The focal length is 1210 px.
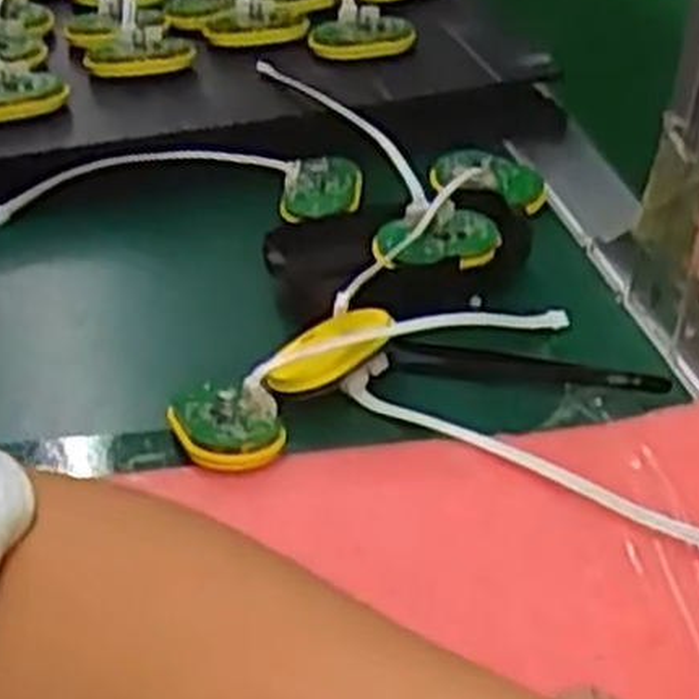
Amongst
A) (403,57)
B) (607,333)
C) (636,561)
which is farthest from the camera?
(403,57)

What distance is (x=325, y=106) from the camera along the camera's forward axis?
0.58 metres

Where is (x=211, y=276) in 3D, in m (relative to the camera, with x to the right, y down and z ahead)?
(-0.066, -0.035, 0.581)

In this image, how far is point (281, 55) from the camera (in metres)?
0.63

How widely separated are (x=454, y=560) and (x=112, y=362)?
0.25m

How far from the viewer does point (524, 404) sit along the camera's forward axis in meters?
0.48

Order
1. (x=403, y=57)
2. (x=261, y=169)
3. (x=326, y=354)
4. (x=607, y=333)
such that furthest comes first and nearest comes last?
(x=403, y=57)
(x=261, y=169)
(x=607, y=333)
(x=326, y=354)

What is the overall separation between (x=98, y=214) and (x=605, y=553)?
298 millimetres

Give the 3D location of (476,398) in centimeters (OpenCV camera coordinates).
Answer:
(4.9, 1.9, 47.8)

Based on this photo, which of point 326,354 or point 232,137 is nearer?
point 326,354

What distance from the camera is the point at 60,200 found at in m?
0.57

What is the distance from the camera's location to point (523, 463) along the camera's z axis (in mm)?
422

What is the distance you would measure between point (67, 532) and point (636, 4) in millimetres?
1218

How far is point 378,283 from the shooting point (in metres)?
0.49

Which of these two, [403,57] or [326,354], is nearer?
[326,354]

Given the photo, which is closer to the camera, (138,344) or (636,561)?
(636,561)

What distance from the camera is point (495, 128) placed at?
2.036ft

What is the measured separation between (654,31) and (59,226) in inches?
39.51

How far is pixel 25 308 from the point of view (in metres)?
0.58

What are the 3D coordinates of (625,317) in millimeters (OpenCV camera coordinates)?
(114, -13, 511)

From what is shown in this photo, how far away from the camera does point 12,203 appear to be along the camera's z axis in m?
0.56

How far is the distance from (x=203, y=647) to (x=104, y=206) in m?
0.34
